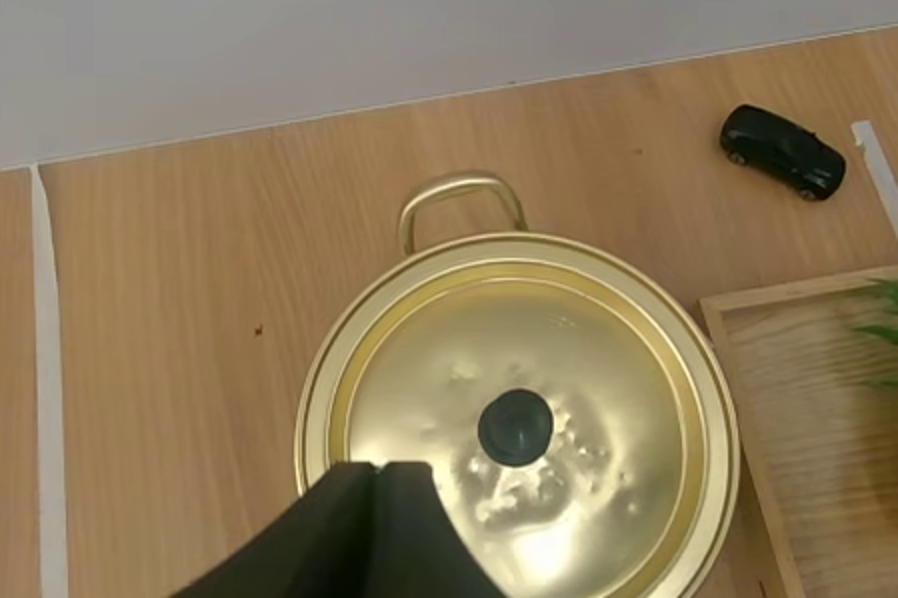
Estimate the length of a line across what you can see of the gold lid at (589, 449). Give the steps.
Actual span ≈ 17.1 cm
Opposite edges: (346, 308), (727, 529)
Span in pixels = √((727 − 346)² + (529 − 308)²) = 440 px
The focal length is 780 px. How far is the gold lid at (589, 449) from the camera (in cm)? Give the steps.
Distance from the camera = focal length × actual span ÷ span in pixels = 780 × 17.1 ÷ 440 = 30.3 cm
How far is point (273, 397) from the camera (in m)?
0.381
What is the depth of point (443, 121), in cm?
43.3
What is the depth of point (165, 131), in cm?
41.6
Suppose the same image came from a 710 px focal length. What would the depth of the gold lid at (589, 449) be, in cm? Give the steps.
Distance from the camera = focal length × actual span ÷ span in pixels = 710 × 17.1 ÷ 440 = 27.6 cm
